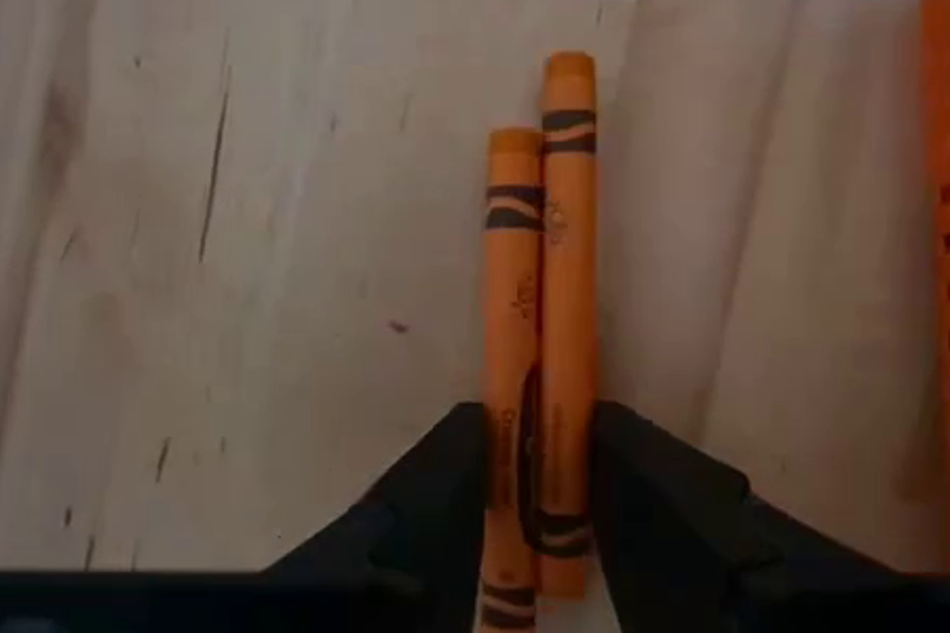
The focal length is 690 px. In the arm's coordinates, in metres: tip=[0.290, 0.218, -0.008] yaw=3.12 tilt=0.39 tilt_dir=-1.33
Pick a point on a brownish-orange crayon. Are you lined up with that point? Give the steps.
Brownish-orange crayon: pixel (571, 70)
Going straight down, the gripper lands at: (551, 435)
Error right in the picture ≈ 0.003 m
Error up in the picture ≈ 0.053 m
Picture right, in the arm's axes = (cos(yaw), sin(yaw)) = (cos(3.12), sin(3.12)) = (-1.000, 0.022)
Picture up, in the arm's axes = (-sin(yaw), cos(yaw)) = (-0.022, -1.000)
Move = error right × picture right + error up × picture up = 0.003 × (-1.000, 0.022) + 0.053 × (-0.022, -1.000) = (-0.004, -0.053) m
New position = tip + move = (0.290, 0.218) + (-0.004, -0.053) = (0.286, 0.165) m
Length of the move = √((-0.004)² + (-0.053)²) = 0.053 m
Lined up (within 0.02 m)? 0.053 ≥ 0.02, so no
